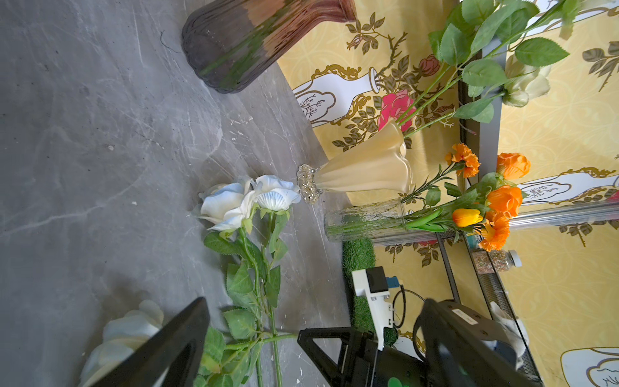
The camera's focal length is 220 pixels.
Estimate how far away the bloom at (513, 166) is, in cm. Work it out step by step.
True size ~ 5.5 cm
Opposite edges: (513, 153), (513, 178)
Size in pixels = 178 - 153 = 25 px
Depth = focal length * true size / size in pixels = 220 * 5.5 / 25 = 48.4 cm
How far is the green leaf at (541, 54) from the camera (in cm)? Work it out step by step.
True size ~ 3.6 cm
Opposite edges: (537, 37), (545, 65)
Size in pixels = sqrt((545 - 537)**2 + (65 - 37)**2) = 29 px
Depth = focal length * true size / size in pixels = 220 * 3.6 / 29 = 27.3 cm
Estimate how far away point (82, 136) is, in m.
0.18
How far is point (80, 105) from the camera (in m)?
0.18
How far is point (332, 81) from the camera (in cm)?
57.4
